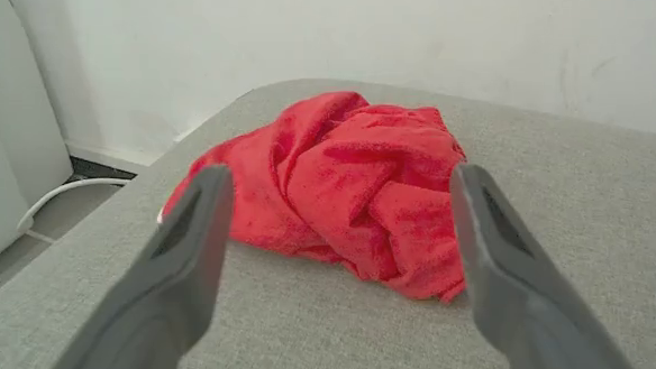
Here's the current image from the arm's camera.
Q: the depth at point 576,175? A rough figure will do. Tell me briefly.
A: Around 0.37 metres.
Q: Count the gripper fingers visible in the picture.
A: Two gripper fingers
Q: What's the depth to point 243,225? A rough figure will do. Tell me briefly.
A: Around 0.31 metres.
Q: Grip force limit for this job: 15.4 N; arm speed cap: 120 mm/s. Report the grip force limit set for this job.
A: The grip force limit is 15.4 N.
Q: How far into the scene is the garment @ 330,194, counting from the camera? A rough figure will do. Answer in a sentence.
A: I'd say 0.28 metres.
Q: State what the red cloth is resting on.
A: The red cloth is on a grey fabric-like surface.
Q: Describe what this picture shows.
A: A crumpled red cloth lies on a grey fabric-like surface by a white wall, with two dark grey gripper fingers in the foreground.
